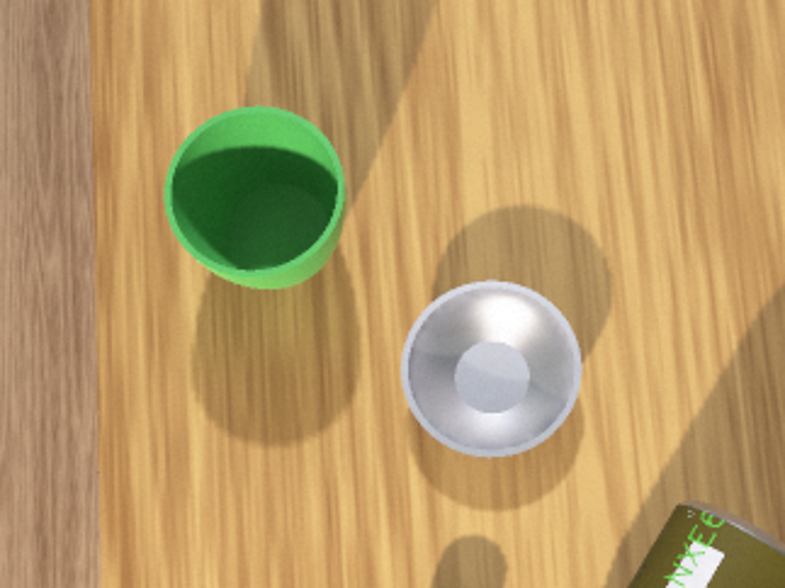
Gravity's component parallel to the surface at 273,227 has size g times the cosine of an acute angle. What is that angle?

90 deg

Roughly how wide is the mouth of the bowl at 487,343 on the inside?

78 millimeters

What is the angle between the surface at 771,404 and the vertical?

90 deg

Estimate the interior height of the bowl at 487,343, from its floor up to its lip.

20 millimeters

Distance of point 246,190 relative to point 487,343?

140 millimeters

